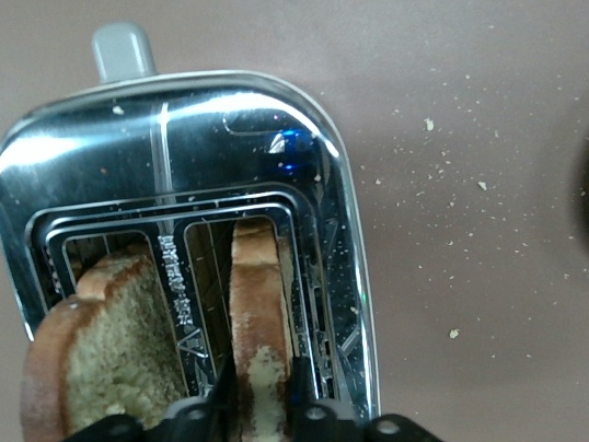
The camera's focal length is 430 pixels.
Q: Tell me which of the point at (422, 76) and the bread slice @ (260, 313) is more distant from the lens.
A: point at (422, 76)
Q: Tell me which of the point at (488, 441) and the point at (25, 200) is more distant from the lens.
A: point at (488, 441)
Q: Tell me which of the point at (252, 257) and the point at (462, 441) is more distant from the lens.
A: point at (462, 441)
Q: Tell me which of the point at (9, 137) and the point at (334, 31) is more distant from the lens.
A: point at (334, 31)
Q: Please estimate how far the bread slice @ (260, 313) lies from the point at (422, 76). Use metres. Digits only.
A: 0.249
